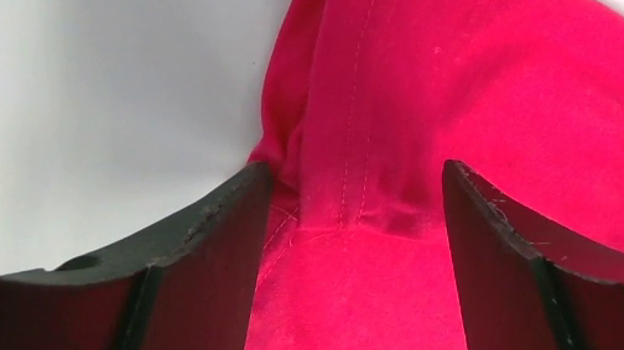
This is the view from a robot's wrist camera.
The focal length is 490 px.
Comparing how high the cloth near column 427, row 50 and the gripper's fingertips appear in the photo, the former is higher.
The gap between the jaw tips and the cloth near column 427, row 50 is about 4 cm.
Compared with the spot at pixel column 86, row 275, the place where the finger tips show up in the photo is higher.
